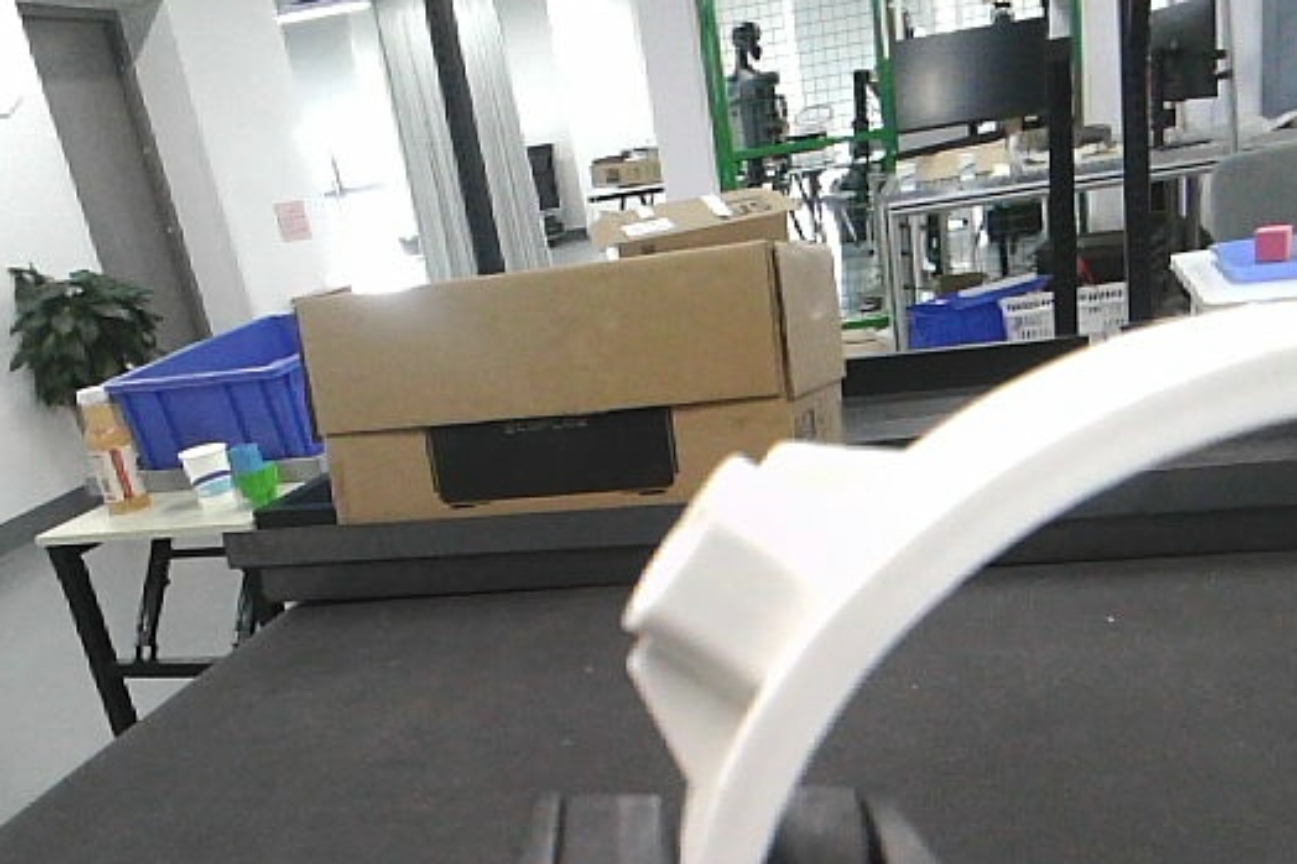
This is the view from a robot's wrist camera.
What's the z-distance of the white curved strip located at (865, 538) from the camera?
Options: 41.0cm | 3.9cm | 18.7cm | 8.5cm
8.5cm

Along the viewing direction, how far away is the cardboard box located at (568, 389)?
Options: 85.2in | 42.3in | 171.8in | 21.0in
42.3in

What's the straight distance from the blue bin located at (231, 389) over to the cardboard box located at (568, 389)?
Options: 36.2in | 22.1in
36.2in

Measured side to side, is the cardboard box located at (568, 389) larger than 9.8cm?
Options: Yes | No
Yes

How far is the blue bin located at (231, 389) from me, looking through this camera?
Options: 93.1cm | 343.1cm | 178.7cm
178.7cm

